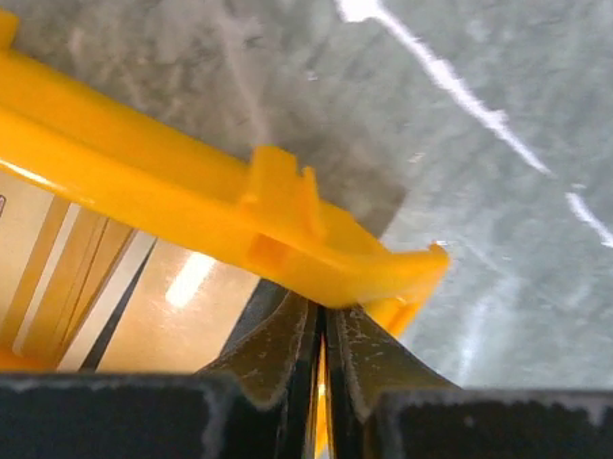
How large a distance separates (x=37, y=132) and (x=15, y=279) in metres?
0.097

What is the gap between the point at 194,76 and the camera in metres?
0.163

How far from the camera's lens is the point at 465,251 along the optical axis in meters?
0.188

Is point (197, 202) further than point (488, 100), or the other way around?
point (488, 100)

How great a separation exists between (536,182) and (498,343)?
0.065 m

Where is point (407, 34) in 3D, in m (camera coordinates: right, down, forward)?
(0.031, -0.060, 0.161)

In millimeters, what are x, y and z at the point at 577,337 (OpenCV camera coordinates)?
(105, 42, 203)

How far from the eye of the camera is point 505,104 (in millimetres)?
169

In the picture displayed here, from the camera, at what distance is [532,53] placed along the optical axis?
0.164 metres

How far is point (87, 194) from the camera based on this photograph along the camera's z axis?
4.13 inches

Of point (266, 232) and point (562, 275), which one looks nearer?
point (266, 232)

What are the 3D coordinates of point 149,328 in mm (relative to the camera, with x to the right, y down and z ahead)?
(-55, 35, 189)

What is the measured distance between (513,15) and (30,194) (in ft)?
0.531

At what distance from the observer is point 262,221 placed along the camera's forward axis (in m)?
0.114

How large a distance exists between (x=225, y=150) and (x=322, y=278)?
73mm

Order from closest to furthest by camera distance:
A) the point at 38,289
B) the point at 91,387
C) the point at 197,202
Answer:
the point at 91,387 < the point at 197,202 < the point at 38,289

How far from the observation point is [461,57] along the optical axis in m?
0.164

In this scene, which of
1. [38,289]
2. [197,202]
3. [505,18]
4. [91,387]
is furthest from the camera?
[38,289]

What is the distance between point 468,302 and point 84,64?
6.01 inches

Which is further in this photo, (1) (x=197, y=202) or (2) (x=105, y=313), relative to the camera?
(2) (x=105, y=313)

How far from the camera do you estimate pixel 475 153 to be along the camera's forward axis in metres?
0.175

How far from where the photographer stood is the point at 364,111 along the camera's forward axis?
0.554 feet

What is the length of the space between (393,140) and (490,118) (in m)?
0.032
